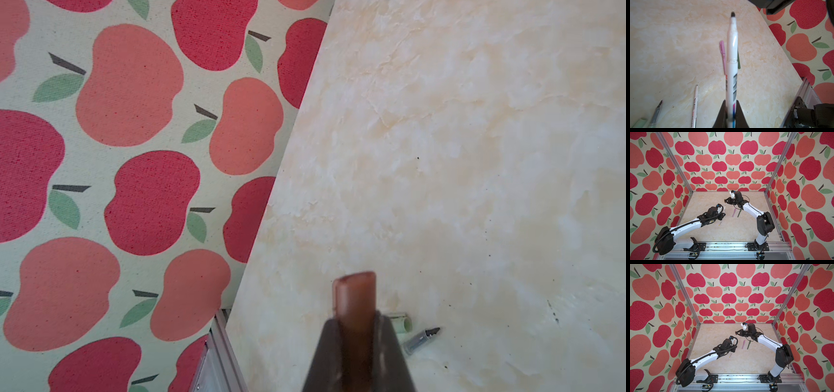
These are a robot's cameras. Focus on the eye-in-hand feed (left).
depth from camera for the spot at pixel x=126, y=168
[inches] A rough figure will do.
Approximately 24 inches.

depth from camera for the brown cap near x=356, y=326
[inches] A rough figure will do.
Approximately 4 inches.

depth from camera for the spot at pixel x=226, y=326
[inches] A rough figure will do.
Approximately 28 inches.

